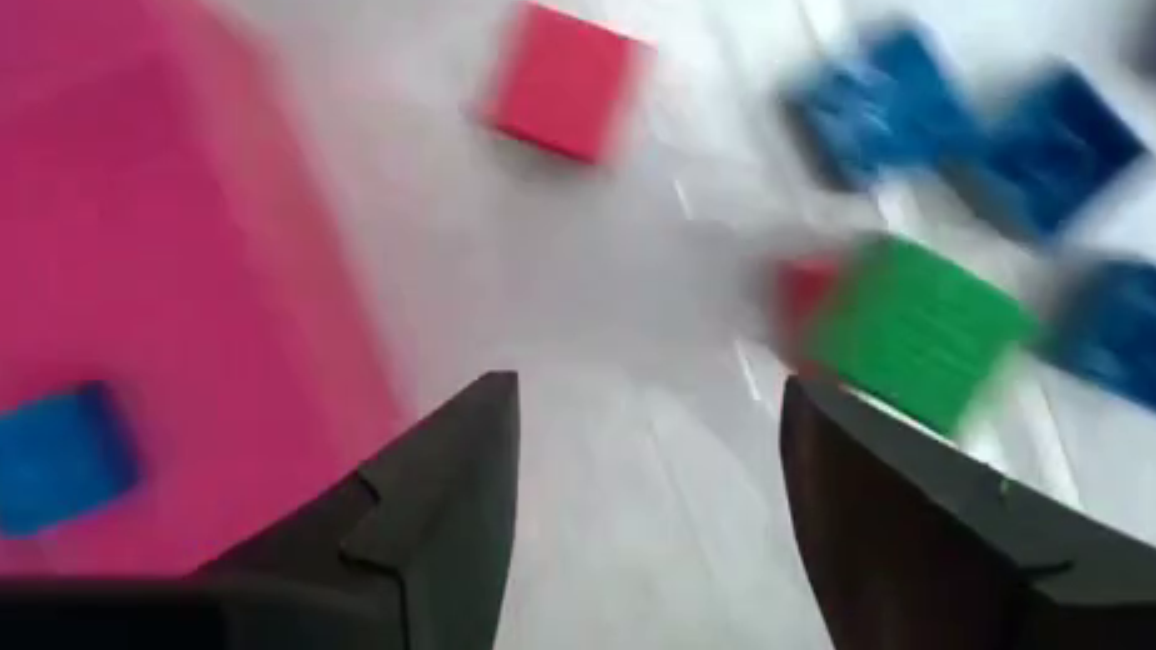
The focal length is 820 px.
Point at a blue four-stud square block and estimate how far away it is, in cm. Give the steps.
Location: (46, 456)
Edge pixels: (27, 405), (73, 516)
Apparent size = sqrt((73 - 27)^2 + (516 - 405)^2) = 120 px
Real size ≈ 3.1 cm
Distance from the camera = focal length * real size / apparent size = 820 * 3.1 / 120 = 21.2 cm
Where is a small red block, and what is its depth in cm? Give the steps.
Location: (569, 71)
Edge pixels: (540, 146), (586, 22)
Apparent size = sqrt((586 - 540)^2 + (146 - 22)^2) = 132 px
Real size ≈ 3.0 cm
Distance from the camera = focal length * real size / apparent size = 820 * 3.0 / 132 = 18.6 cm
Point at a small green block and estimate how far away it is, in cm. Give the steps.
Location: (914, 333)
Edge pixels: (844, 285), (987, 377)
Apparent size = sqrt((987 - 844)^2 + (377 - 285)^2) = 170 px
Real size ≈ 3.4 cm
Distance from the camera = focal length * real size / apparent size = 820 * 3.4 / 170 = 16.4 cm
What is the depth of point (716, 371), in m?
0.223
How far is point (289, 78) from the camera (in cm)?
21.9
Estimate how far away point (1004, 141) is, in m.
0.194
